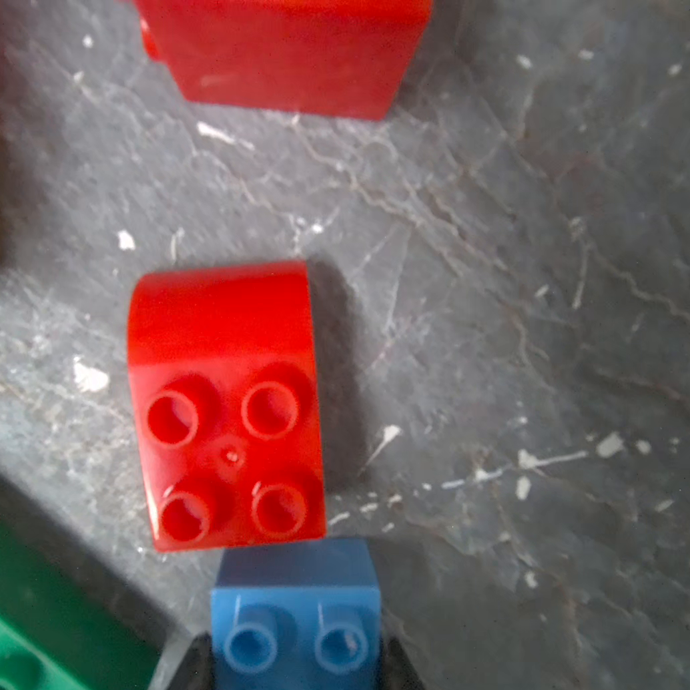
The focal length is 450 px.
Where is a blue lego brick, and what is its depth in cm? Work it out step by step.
Location: (297, 593)
Edges: (215, 669), (377, 669)
Apparent size = 377 - 215 = 162 px
True size: about 3.0 cm
Depth = focal length * true size / apparent size = 450 * 3.0 / 162 = 8.3 cm
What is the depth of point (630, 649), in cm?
10.7
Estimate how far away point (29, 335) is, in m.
0.092
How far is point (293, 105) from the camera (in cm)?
8.2
